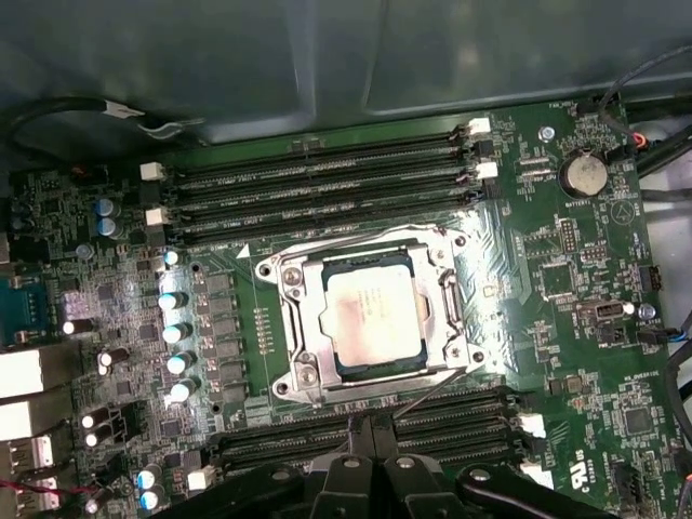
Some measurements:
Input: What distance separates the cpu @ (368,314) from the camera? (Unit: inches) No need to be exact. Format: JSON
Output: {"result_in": 8}
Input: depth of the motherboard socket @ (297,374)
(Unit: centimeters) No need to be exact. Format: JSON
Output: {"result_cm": 20}
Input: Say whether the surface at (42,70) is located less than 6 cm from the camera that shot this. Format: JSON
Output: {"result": false}
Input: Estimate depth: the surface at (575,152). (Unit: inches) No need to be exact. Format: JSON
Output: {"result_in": 8}
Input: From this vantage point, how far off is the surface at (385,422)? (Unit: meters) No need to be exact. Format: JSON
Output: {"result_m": 0.14}
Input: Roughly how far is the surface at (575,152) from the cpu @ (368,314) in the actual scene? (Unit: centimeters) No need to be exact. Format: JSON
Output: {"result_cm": 13}
